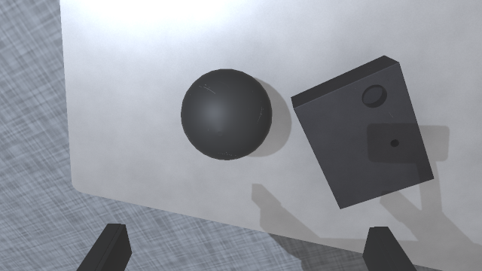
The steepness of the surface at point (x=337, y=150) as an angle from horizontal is 0°.
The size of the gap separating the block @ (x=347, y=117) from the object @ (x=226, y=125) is 1.6 cm.
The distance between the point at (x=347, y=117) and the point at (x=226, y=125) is 9.3 cm.
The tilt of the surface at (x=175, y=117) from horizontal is 0°.
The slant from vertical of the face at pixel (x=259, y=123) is 41°.
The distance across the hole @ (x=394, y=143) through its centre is 0.6 cm.
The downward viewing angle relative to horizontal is 65°.
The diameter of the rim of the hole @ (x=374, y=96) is 1.7 cm.
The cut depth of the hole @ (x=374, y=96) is 1.0 cm.
